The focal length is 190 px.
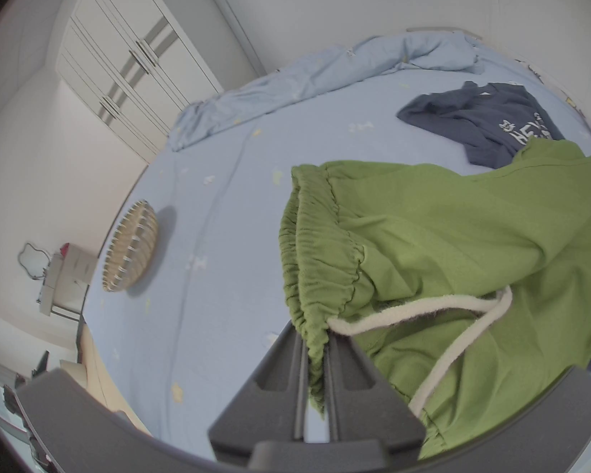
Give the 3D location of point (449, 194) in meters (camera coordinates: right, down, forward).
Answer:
(0.170, -0.045, 0.163)

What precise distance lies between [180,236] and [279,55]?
153.3cm

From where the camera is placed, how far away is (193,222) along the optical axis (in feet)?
1.355

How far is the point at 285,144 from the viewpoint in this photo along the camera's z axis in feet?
1.316

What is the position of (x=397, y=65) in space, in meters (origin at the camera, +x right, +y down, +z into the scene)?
(0.306, -0.525, 0.386)

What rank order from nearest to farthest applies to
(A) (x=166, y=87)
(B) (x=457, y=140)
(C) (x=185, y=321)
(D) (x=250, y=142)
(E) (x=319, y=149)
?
(B) (x=457, y=140) → (C) (x=185, y=321) → (E) (x=319, y=149) → (D) (x=250, y=142) → (A) (x=166, y=87)

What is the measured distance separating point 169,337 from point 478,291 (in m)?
0.465

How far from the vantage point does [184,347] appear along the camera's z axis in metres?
0.271

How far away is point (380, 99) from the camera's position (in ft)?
1.152

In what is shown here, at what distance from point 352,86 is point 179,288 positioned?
0.671 metres

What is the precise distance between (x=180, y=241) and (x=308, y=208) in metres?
0.392

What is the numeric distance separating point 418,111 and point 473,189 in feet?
0.684

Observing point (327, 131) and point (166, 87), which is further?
point (166, 87)

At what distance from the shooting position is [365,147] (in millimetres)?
300

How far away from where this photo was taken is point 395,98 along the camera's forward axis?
0.333 metres

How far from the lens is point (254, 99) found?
563 mm

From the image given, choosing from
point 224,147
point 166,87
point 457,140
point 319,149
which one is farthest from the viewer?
point 166,87

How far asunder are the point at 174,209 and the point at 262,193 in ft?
1.053

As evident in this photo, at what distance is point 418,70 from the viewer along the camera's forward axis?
1.182 feet

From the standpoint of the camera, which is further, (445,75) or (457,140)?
(445,75)

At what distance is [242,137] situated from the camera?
0.519 meters

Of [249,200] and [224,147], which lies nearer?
[249,200]

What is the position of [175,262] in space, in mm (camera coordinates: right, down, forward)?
(-268, 60, 379)
